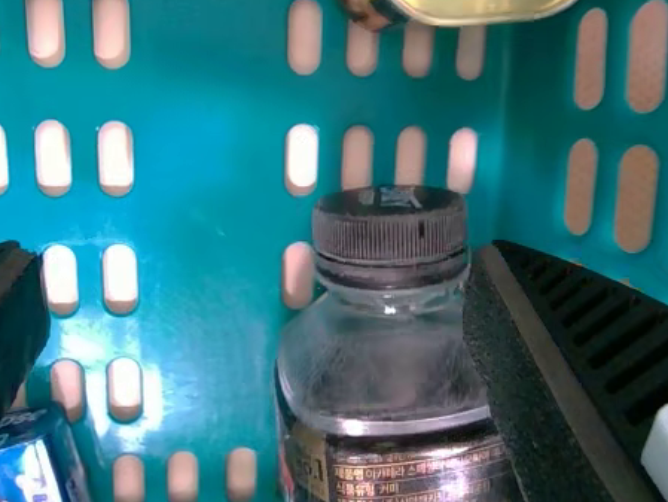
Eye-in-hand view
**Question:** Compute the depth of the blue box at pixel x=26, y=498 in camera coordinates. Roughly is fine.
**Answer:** 17 centimetres.

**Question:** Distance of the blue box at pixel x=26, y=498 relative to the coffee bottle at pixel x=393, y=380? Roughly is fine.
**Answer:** 12 centimetres.

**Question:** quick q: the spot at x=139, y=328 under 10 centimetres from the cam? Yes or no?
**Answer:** No.

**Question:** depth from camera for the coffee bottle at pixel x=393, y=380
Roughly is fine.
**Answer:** 14 centimetres.

